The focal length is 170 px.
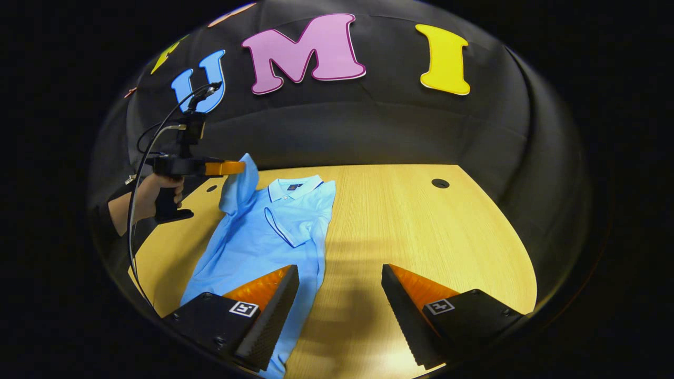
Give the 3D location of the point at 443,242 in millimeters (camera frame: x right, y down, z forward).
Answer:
(189, 99, 248)

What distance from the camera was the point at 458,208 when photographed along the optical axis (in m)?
0.316

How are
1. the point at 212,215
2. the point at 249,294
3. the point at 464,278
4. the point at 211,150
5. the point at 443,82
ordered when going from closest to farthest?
the point at 249,294, the point at 464,278, the point at 443,82, the point at 212,215, the point at 211,150

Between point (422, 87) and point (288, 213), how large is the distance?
0.508 meters

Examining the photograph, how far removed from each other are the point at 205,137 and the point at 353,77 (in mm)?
604

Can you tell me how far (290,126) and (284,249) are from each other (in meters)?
0.401

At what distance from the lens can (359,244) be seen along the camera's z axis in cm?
28.0

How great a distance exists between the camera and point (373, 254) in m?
0.257

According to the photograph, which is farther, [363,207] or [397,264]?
[363,207]

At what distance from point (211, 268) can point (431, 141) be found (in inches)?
27.25

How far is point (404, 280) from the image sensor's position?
105 mm

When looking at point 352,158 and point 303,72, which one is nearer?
point 303,72

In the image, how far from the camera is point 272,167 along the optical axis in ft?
2.021

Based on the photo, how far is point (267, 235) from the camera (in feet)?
1.052

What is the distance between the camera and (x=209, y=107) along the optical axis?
399 millimetres

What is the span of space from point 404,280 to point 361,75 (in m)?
0.478

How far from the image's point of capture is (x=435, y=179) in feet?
1.437

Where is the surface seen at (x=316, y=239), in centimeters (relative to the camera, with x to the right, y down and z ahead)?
(-3.6, 8.7, 27.0)

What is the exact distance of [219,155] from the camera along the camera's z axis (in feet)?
1.872

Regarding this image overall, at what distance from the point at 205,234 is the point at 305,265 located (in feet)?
1.035

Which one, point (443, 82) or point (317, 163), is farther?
point (317, 163)

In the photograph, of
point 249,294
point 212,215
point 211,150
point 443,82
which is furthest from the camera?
point 211,150

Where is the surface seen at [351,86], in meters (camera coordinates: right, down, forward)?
(0.036, -0.320, 0.360)
